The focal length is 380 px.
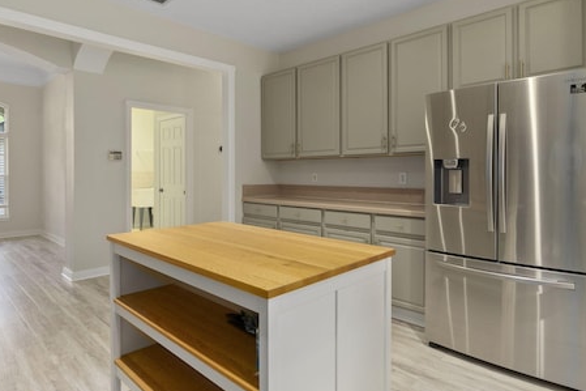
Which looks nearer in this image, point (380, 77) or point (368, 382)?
point (368, 382)

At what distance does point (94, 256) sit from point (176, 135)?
2.10 metres

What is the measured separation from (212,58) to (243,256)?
312 centimetres

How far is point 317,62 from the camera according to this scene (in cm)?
398

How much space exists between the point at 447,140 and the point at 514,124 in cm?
41

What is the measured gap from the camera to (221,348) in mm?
1496

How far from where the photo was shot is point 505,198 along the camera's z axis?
2336 mm

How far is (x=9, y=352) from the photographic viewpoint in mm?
2480

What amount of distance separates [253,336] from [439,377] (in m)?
1.35

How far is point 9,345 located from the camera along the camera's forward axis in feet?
8.44

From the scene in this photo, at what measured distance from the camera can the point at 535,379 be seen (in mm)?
2340

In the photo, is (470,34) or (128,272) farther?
(470,34)

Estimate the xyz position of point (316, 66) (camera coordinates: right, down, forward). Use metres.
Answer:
(0.24, -1.37, 3.99)

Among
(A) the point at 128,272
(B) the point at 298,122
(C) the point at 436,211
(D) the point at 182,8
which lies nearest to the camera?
(A) the point at 128,272

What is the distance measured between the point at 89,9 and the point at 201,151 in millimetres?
2599

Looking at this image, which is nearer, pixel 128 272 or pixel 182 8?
pixel 128 272

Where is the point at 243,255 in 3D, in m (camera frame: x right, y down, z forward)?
(-0.20, 0.24, 1.54)

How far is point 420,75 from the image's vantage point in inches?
126

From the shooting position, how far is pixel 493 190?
237 cm

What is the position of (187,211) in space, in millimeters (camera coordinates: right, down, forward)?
(-1530, 219, 5407)

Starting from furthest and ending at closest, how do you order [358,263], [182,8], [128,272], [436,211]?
[182,8], [436,211], [128,272], [358,263]

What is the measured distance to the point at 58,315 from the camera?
3134 mm

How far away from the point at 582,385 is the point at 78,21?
4.23 m
